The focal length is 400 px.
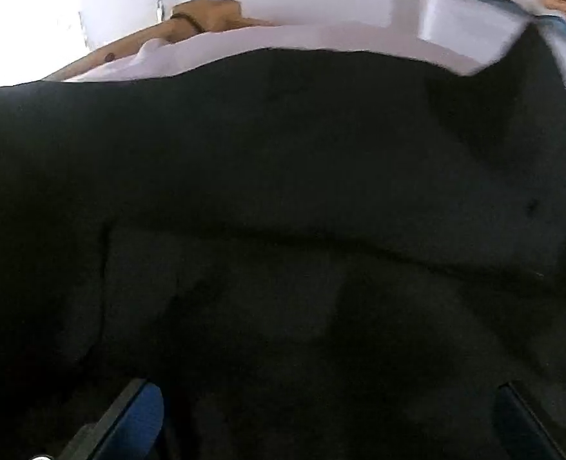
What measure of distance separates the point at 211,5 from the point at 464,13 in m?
0.375

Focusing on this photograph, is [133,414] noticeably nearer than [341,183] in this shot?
Yes

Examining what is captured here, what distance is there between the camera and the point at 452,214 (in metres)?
0.200

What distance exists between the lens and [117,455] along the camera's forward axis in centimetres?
7.3

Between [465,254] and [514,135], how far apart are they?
0.087 m

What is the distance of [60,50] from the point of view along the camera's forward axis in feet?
3.376

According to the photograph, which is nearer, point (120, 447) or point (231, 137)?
point (120, 447)

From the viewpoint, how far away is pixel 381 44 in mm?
420

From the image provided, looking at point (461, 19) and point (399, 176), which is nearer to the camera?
point (399, 176)

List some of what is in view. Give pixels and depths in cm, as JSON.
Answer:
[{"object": "large black garment", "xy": [335, 205], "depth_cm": 19.5}]

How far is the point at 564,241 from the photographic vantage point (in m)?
0.205

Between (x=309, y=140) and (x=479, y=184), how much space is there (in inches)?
3.99

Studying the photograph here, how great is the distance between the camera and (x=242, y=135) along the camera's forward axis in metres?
0.216

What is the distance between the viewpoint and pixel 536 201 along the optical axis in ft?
0.677

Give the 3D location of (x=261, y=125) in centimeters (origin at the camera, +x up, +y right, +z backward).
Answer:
(5.9, -1.3, -22.0)

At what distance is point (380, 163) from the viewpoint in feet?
0.686

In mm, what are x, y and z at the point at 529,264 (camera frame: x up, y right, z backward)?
(-17, 141, -196)

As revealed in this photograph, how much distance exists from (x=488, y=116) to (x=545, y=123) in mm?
42
